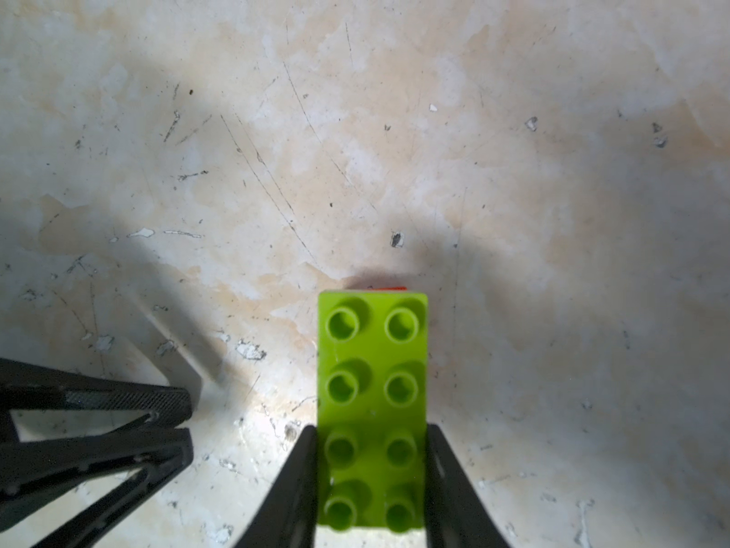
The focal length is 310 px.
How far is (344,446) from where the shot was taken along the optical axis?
0.278ft

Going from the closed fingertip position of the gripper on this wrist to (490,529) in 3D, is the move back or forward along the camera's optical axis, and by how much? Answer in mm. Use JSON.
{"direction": "back", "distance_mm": 36}

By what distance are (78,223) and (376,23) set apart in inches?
7.08

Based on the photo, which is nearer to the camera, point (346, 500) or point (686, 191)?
point (346, 500)

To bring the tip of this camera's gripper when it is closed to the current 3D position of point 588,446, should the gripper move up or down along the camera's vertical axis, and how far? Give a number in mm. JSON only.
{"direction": "down", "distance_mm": 19}

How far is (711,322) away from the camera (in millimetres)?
128

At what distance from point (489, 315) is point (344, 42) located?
141mm

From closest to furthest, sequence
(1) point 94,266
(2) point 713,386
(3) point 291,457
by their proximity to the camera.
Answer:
(3) point 291,457 → (2) point 713,386 → (1) point 94,266

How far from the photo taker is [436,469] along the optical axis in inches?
3.00

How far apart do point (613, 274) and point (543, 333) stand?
0.038m

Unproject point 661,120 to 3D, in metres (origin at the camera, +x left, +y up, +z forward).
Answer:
(-0.130, 0.063, 0.134)

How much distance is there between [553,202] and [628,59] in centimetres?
7.0

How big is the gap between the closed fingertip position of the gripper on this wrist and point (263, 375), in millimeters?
67

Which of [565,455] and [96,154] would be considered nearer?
[565,455]

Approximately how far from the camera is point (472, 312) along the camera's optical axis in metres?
0.137

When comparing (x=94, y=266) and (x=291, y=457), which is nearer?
(x=291, y=457)

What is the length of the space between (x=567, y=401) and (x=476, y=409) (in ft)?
0.123

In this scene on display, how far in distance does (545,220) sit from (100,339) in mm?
219

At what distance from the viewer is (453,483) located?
0.071 m

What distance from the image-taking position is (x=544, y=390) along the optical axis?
0.133 m

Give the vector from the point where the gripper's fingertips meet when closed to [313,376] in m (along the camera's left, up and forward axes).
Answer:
(0.023, 0.005, 0.045)

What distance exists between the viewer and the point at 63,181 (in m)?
0.160

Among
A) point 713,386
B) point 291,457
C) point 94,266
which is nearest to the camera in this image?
point 291,457

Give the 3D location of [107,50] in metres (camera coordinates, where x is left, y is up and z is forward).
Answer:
(0.140, 0.113, 0.163)

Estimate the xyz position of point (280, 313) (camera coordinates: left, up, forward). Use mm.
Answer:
(39, -17, 145)

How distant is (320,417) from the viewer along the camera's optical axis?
0.281 ft

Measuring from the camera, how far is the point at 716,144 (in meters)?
0.132
